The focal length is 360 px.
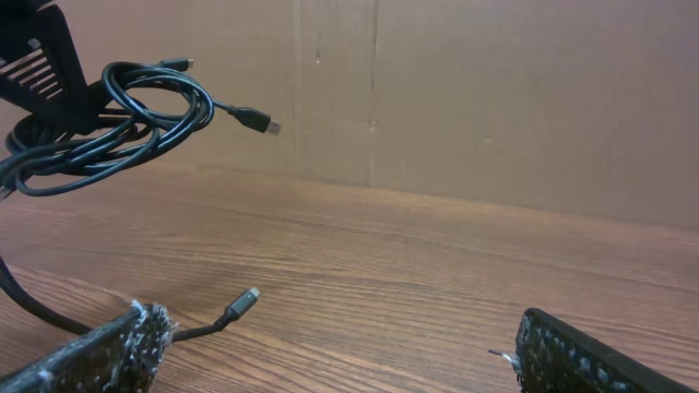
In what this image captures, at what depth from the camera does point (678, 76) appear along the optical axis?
0.464 m

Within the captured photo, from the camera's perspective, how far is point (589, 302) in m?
0.374

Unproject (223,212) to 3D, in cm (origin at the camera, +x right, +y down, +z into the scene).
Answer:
(-19.6, 2.8, 56.4)

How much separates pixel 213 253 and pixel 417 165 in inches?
14.20

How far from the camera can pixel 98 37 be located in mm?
728

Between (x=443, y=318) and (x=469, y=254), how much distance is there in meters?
0.127

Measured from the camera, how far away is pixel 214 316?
355mm

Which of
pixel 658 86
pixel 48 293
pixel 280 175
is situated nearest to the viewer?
pixel 48 293

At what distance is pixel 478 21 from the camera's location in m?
0.512

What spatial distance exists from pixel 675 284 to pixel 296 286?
0.434 metres

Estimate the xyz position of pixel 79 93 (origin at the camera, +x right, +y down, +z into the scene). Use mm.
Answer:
(-182, -69, 239)

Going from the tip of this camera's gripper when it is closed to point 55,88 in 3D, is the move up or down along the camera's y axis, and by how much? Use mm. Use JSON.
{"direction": "up", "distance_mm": 103}

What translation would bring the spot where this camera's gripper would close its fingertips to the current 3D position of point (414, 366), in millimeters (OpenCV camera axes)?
(58, 113, 209)

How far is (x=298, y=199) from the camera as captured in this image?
1.995ft

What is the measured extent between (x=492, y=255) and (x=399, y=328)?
0.183 meters

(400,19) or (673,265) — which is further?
(400,19)

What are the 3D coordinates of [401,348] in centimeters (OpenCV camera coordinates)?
(5.0, 14.0, 32.0)

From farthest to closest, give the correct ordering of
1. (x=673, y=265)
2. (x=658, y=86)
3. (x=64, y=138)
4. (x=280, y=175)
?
(x=280, y=175), (x=658, y=86), (x=673, y=265), (x=64, y=138)

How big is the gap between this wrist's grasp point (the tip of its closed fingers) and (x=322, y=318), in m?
0.275

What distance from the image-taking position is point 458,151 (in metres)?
0.589

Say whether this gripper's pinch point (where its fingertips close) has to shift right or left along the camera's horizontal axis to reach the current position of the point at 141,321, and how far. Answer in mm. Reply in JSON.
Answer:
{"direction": "left", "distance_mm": 47}

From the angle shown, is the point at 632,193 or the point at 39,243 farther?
the point at 632,193

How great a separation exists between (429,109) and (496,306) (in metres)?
0.330

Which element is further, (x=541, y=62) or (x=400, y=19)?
(x=400, y=19)

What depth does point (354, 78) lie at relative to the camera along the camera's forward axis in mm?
597

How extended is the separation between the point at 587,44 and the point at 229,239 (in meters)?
0.559

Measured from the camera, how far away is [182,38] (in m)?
0.670
